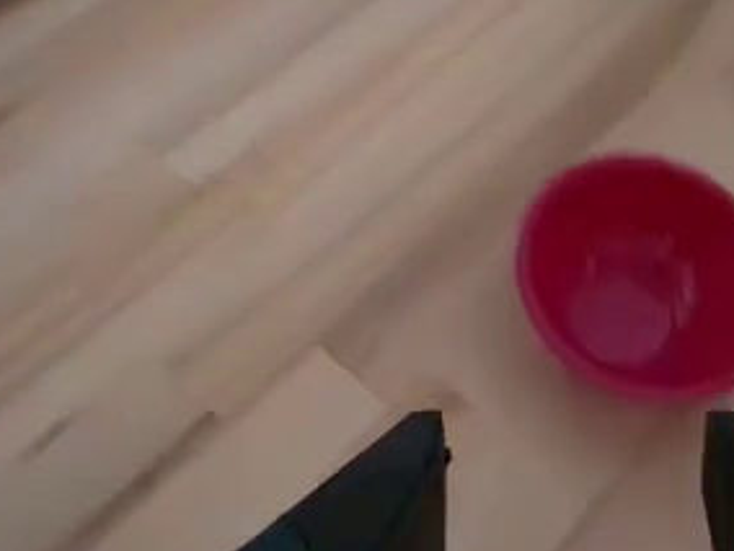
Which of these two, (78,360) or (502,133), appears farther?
(502,133)

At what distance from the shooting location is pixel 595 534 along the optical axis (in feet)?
1.122

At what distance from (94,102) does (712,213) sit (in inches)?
11.62

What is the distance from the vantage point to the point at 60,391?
365mm

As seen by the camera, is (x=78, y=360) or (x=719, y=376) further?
(x=78, y=360)

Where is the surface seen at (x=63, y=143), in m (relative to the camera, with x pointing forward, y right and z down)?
(0.416, -0.137, -0.060)

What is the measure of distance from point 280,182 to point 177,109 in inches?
2.48

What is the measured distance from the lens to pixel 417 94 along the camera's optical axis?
437mm

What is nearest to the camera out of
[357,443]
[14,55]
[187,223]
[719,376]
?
[719,376]

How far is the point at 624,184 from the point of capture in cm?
36.7

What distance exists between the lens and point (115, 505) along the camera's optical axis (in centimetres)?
34.5

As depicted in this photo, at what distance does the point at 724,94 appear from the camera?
447 millimetres

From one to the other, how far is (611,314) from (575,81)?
0.141 m

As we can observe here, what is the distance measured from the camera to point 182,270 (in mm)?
390

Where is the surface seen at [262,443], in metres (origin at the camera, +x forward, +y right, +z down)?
(0.357, -0.042, 0.070)

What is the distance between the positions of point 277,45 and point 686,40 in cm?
22.8

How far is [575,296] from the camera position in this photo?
376 millimetres
